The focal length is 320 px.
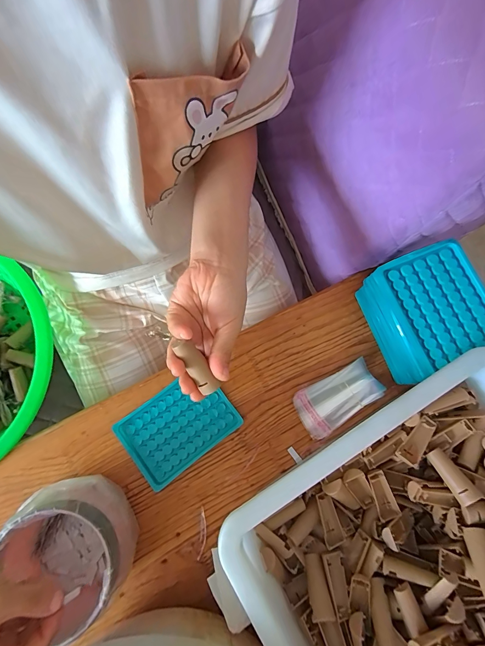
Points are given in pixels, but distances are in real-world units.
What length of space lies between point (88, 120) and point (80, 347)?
0.306 meters

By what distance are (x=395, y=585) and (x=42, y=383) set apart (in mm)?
438

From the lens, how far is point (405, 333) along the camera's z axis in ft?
1.117

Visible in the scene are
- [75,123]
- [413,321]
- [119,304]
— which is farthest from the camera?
[119,304]

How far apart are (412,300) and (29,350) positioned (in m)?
0.523

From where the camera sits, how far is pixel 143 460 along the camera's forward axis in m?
0.382

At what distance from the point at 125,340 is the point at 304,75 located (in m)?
0.400

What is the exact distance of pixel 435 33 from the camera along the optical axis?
0.248 metres

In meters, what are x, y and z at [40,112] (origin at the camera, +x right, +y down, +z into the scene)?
(-0.129, -0.135, 0.202)

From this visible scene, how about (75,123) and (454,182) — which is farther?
(454,182)

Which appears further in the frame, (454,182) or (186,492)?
(186,492)

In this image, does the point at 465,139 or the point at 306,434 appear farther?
the point at 306,434

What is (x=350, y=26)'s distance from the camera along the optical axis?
0.291m

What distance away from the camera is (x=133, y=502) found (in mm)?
376

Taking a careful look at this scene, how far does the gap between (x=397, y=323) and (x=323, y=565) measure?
254 mm

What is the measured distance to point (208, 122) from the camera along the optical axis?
26.2 cm

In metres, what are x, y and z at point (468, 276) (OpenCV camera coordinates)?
(0.244, -0.050, 0.341)

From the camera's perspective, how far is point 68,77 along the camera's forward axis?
0.196 m

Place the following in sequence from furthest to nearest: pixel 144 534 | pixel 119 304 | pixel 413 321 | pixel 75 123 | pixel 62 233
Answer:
pixel 119 304, pixel 144 534, pixel 413 321, pixel 62 233, pixel 75 123

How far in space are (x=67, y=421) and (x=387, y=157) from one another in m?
0.468

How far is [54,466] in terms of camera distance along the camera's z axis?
38.0 cm

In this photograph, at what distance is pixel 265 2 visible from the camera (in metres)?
0.213

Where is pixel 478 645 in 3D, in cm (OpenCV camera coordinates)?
(19.7, 26.9, 26.4)
